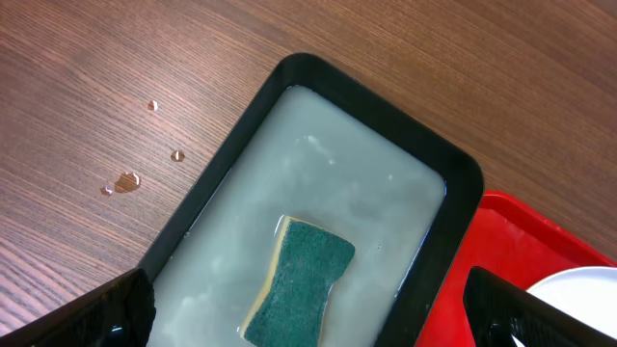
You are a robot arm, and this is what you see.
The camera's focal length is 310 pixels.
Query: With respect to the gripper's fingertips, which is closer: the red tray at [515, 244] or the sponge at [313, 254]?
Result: the sponge
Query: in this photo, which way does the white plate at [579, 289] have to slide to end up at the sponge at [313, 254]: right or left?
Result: left
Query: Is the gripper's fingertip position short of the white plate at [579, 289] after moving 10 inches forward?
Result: no
